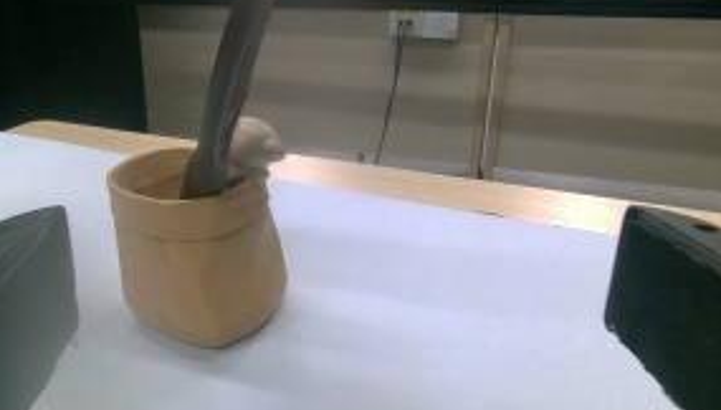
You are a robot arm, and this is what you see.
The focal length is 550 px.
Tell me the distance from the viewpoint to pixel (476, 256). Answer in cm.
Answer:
I'd say 34.0 cm.
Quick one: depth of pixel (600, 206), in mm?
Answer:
Its depth is about 453 mm.
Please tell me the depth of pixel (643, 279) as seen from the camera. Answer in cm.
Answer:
It's about 8.9 cm away.
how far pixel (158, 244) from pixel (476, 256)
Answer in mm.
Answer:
My estimate is 189 mm.
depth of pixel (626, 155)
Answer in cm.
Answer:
Depth: 139.9 cm.
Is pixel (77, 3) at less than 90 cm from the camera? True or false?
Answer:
False.
